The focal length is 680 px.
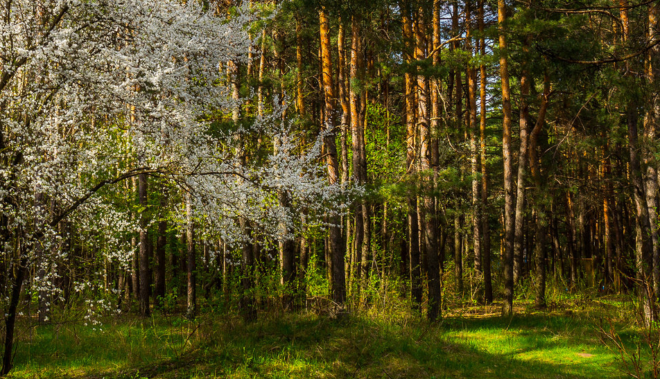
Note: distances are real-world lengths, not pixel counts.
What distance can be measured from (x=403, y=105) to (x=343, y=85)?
634 centimetres

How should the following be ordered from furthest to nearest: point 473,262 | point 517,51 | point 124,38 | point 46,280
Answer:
point 473,262 > point 517,51 > point 124,38 > point 46,280

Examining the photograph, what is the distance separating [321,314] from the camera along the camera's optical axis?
1262 cm

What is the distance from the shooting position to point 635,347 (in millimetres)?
9129

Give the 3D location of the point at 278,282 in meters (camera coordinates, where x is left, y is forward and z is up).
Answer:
(1.11, 14.33, -1.89)

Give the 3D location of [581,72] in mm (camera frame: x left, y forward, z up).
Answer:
(-3061, 8435, 1463)

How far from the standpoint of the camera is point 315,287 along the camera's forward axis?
15870 mm

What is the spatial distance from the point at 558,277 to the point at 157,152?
1543 centimetres

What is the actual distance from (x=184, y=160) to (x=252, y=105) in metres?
9.13

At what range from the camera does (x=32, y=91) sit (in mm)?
7929

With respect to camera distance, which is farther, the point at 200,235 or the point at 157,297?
the point at 157,297

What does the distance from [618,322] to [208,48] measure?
360 inches

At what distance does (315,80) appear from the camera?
1802cm

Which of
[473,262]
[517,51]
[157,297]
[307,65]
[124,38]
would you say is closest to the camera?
[124,38]

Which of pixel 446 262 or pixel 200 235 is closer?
pixel 200 235

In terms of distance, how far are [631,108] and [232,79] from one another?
27.2 feet

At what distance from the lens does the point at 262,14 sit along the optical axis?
13768 mm

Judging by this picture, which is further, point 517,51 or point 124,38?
point 517,51

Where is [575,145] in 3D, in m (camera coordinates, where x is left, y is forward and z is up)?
(-6.61, 18.92, 1.26)

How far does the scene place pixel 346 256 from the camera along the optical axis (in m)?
17.4

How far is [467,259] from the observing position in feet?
94.4

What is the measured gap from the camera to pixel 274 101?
55.3 ft

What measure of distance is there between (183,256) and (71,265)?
42.8 ft
